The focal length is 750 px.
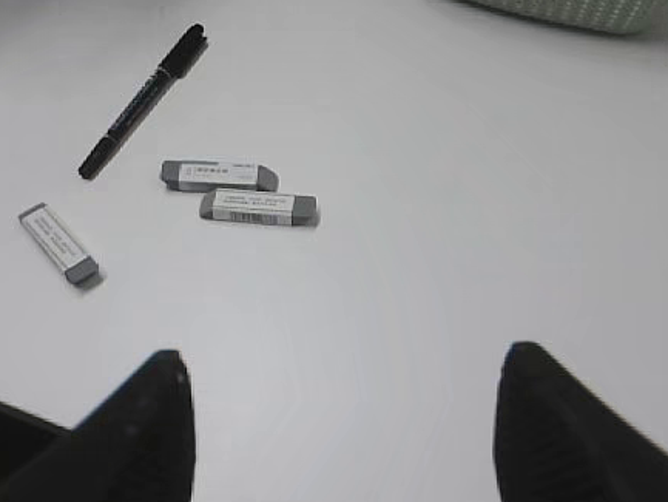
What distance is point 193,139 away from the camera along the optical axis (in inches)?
17.75

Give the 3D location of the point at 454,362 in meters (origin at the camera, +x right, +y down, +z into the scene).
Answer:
(0.059, 0.054, 0.368)

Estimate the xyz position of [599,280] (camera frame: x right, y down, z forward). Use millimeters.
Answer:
(140, 15, 395)

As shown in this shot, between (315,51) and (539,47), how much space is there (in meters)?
0.148

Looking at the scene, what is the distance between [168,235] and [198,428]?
112mm

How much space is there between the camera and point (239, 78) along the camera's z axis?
0.481 m

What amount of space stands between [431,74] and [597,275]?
0.172 meters

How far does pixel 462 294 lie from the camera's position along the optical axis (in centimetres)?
39.0

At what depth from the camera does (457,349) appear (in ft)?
1.219

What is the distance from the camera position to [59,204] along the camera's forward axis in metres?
0.424

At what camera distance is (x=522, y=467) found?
0.107m

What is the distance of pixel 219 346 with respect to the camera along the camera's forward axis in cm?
37.3

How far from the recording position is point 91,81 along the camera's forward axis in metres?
0.478

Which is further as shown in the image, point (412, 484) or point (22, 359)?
point (22, 359)

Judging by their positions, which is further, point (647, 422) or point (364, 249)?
point (364, 249)

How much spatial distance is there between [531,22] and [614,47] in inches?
2.26

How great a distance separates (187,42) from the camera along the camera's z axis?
486mm

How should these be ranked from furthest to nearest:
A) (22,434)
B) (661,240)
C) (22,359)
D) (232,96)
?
1. (22,434)
2. (232,96)
3. (661,240)
4. (22,359)

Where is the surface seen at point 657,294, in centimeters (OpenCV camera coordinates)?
(16.8, 2.2, 39.0)

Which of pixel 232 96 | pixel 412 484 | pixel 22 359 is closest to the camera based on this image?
pixel 412 484

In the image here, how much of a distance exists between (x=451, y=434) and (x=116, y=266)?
19.2cm

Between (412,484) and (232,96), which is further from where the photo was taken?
(232,96)

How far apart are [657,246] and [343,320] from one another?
177mm
